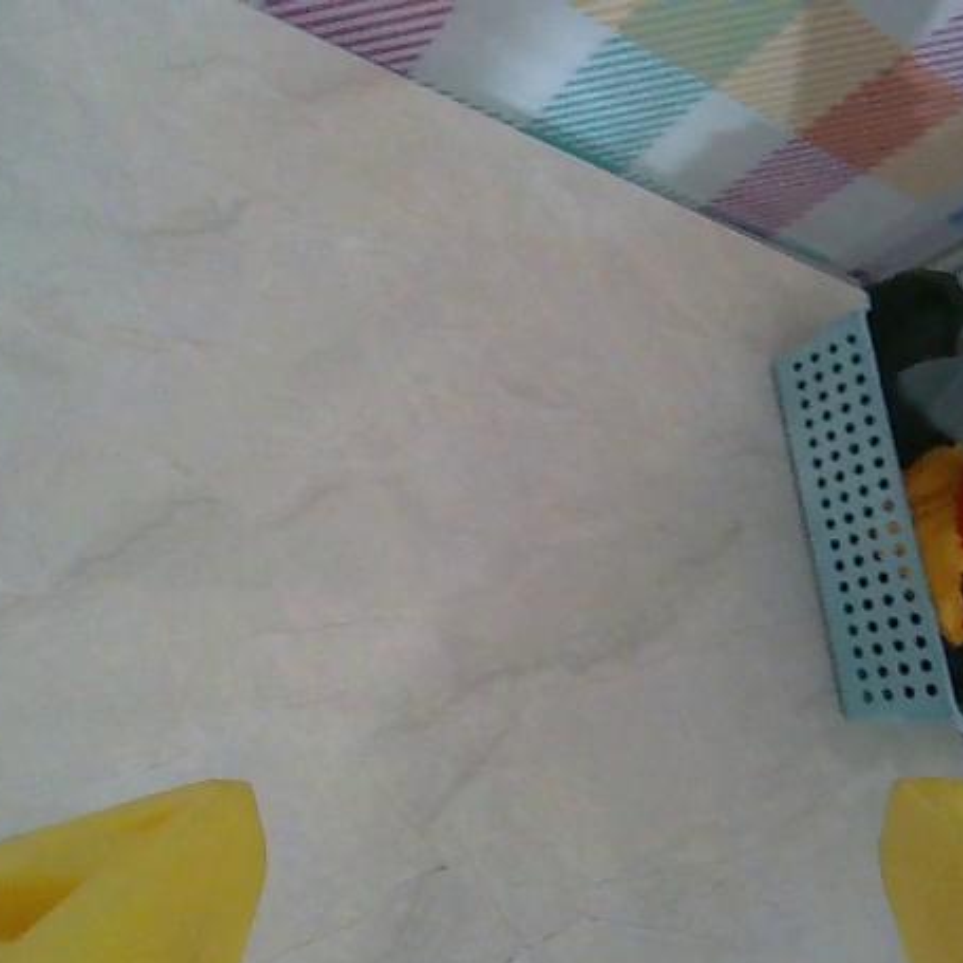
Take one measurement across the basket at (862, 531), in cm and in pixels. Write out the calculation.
Real size ≈ 26.9 cm
Edges: (800, 349), (923, 720)
Size in pixels = √((923 − 800)² + (720 − 349)²) = 391 px
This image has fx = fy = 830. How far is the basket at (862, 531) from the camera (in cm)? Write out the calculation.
Depth = focal length × real size / size in pixels = 830 × 26.9 / 391 = 57.1 cm
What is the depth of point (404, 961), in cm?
33.6
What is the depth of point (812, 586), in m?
0.584
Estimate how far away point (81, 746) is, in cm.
28.7
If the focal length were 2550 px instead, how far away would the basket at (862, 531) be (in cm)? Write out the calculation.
Depth = focal length × real size / size in pixels = 2550 × 26.9 / 391 = 175.4 cm
